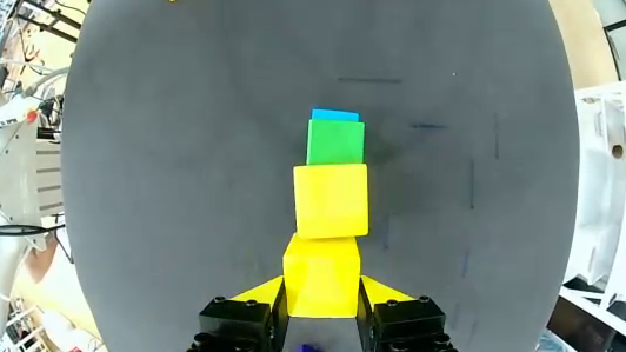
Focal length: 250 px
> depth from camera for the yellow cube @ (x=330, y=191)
I'd estimate 3.9 inches.
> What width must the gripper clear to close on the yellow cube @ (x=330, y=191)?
roughly 1.1 inches
